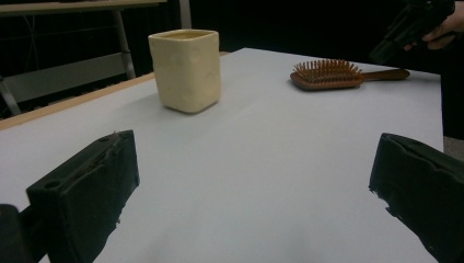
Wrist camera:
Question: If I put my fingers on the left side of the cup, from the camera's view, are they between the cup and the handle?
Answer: no

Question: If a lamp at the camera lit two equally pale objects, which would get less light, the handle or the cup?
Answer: the handle

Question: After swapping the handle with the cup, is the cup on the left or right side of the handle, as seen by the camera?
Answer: right

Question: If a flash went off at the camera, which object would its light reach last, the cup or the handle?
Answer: the handle

